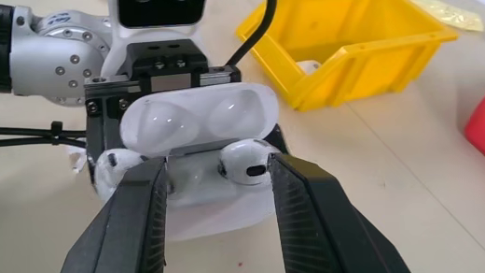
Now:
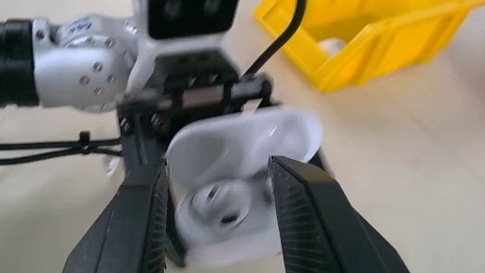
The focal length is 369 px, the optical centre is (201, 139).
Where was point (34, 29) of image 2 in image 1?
[15, 15]
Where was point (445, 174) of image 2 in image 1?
[409, 196]
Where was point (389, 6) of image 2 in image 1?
[367, 35]
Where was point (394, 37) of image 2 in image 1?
[367, 62]
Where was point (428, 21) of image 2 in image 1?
[400, 50]
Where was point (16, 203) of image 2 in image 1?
out of view
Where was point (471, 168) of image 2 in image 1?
[434, 193]
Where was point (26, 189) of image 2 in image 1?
out of view
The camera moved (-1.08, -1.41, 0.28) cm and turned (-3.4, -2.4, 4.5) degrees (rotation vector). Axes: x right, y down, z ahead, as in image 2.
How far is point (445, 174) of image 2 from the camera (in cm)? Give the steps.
In image 1: (409, 196)
Lens distortion: small
Without the rotation = (409, 196) rotated by (3.4, 2.4, -4.5) degrees = (432, 158)
Shift in y = 158 − 174 = -16 px
Pixels from centre = 158 − 139 = 19 px
Depth = (focal length × move down − pixels from centre × move ahead) ÷ shift = (369 × (-1.41) − 19 × 0.28) ÷ (-16) = (-520.29 − 5.32) ÷ (-16) = -525.61 ÷ (-16) = 32.9 cm
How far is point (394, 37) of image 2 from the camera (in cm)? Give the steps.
In image 1: (367, 62)
Lens distortion: small
Without the rotation = (367, 62) rotated by (3.4, 2.4, -4.5) degrees = (381, 23)
Shift in y = 23 − 37 = -14 px
Pixels from centre = 23 − 139 = -116 px
Depth = (focal length × move down − pixels from centre × move ahead) ÷ shift = (369 × (-1.41) − (-116) × 0.28) ÷ (-14) = (-520.29 − (-32.48)) ÷ (-14) = -487.81 ÷ (-14) = 34.8 cm
